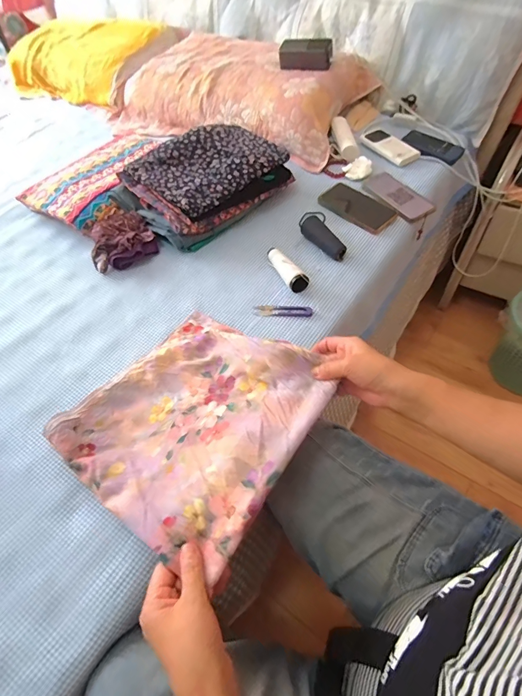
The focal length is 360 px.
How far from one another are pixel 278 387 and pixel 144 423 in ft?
0.654

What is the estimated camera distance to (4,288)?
693mm

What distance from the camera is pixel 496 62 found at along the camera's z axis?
0.848 meters

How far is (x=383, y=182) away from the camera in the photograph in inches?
32.28

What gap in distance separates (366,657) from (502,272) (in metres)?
1.052

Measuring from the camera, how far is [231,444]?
426 mm

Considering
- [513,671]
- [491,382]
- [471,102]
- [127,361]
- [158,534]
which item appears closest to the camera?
[513,671]

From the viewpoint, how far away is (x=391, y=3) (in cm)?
90.1

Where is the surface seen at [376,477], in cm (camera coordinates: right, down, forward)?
(14.7, 16.5, 46.0)

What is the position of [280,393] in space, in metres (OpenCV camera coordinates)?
(0.025, 0.058, 0.459)

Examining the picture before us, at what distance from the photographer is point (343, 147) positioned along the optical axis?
890 millimetres

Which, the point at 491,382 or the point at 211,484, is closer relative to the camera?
the point at 211,484

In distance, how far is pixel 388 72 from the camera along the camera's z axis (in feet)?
3.204

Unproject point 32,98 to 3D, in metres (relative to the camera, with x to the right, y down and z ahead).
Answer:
(-0.766, -0.839, 1.212)

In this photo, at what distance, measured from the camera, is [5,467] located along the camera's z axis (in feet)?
1.581

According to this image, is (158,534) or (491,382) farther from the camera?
(491,382)

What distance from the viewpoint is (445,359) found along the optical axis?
111.5 cm

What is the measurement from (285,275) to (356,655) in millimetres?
535

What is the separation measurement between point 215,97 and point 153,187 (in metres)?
0.406

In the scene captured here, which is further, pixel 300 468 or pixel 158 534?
pixel 300 468

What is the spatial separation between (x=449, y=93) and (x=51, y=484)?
3.954ft

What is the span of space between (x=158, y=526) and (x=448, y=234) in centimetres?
105.8

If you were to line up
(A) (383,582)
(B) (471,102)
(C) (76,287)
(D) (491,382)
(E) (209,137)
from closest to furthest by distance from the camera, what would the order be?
(A) (383,582) < (C) (76,287) < (E) (209,137) < (B) (471,102) < (D) (491,382)
